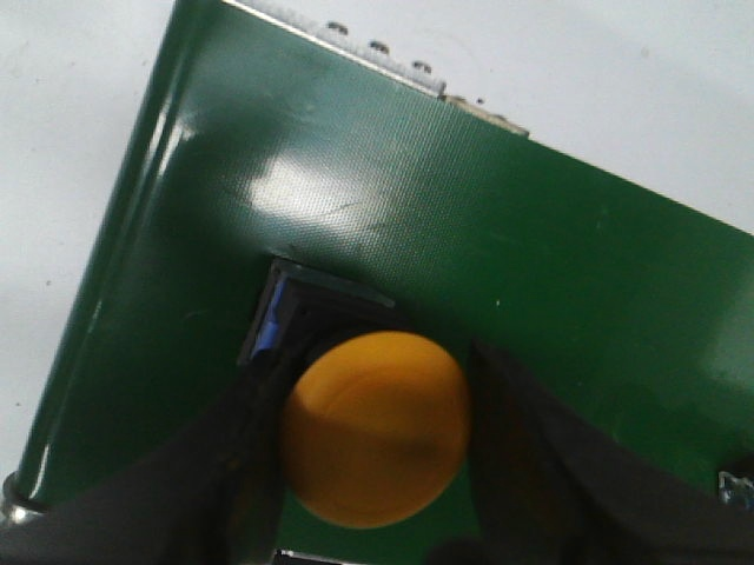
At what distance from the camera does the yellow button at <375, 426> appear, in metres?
About 0.109 metres

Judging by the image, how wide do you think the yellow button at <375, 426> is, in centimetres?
About 3.7 centimetres

